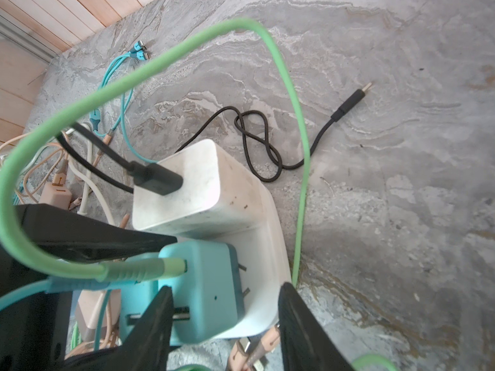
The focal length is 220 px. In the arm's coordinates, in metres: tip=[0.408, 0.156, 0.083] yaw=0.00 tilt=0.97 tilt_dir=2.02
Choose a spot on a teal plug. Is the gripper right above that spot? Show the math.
Teal plug: pixel (204, 286)
Where the gripper would land: (218, 296)
Gap right in the image ≈ -0.004 m
Gap up in the image ≈ 0.004 m
Image right, in the arm's axes = (cos(yaw), sin(yaw)) = (cos(0.00), sin(0.00)) = (1.000, 0.000)
Image up, in the arm's axes = (-sin(yaw), cos(yaw)) = (0.000, 1.000)
Move = gap right × image right + gap up × image up = -0.004 × (1.000, 0.000) + 0.004 × (0.000, 1.000) = (-0.004, 0.004) m
Target = tip + move = (0.408, 0.156) + (-0.004, 0.004) = (0.404, 0.160) m
Distance to move = √((-0.004)² + 0.004²) = 0.006 m
Lined up (within 0.02 m)? 0.006 < 0.02, so yes
